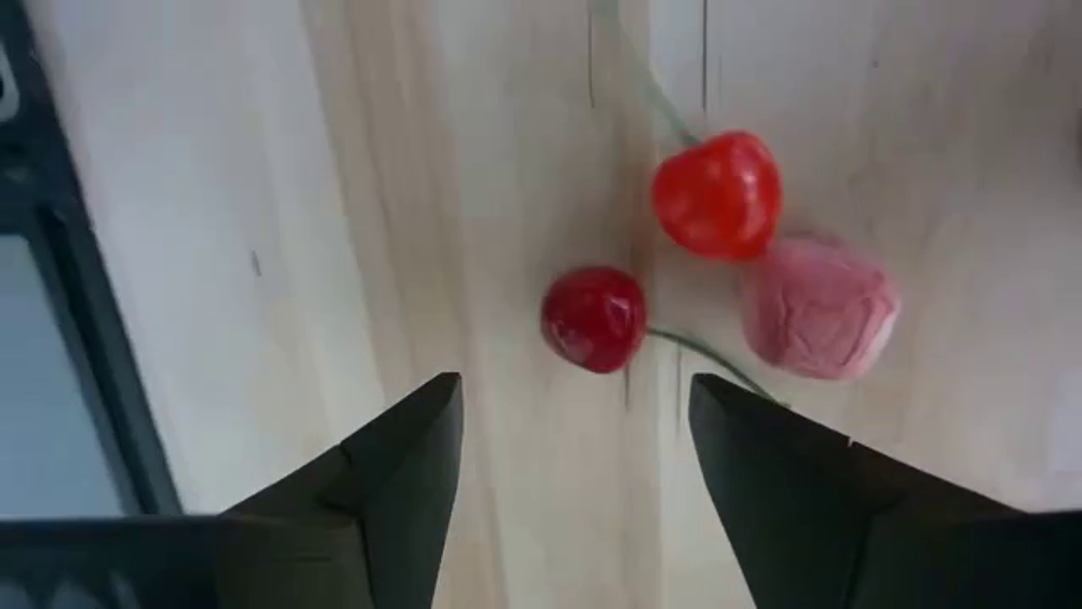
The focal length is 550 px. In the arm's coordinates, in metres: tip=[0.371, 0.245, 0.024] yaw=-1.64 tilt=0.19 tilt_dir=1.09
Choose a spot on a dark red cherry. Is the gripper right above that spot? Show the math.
Dark red cherry: pixel (592, 317)
Spot straight below the gripper: (599, 368)
Error right in the picture ≈ -0.002 m
Error up in the picture ≈ 0.012 m
Picture right, in the arm's axes = (cos(yaw), sin(yaw)) = (cos(-1.64), sin(-1.64)) = (-0.069, -0.998)
Picture up, in the arm's axes = (-sin(yaw), cos(yaw)) = (0.998, -0.069)
Move = error right × picture right + error up × picture up = -0.002 × (-0.069, -0.998) + 0.012 × (0.998, -0.069) = (0.012, 0.001) m
New position = tip + move = (0.371, 0.245) + (0.012, 0.001) = (0.383, 0.246) m
Length of the move = √(0.012² + 0.001²) = 0.012 m
Lined up (within 0.02 m)? 0.012 < 0.02, so yes
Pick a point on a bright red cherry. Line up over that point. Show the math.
Bright red cherry: pixel (719, 195)
Spot straight below the gripper: (599, 368)
Error right in the picture ≈ 0.021 m
Error up in the picture ≈ 0.040 m
Picture right, in the arm's axes = (cos(yaw), sin(yaw)) = (cos(-1.64), sin(-1.64)) = (-0.069, -0.998)
Picture up, in the arm's axes = (-sin(yaw), cos(yaw)) = (0.998, -0.069)
Move = error right × picture right + error up × picture up = 0.021 × (-0.069, -0.998) + 0.040 × (0.998, -0.069) = (0.038, -0.024) m
New position = tip + move = (0.371, 0.245) + (0.038, -0.024) = (0.409, 0.221) m
Length of the move = √(0.038² + (-0.024)²) = 0.045 m
Already lined up (within 0.02 m)? 0.045 ≥ 0.02, so no
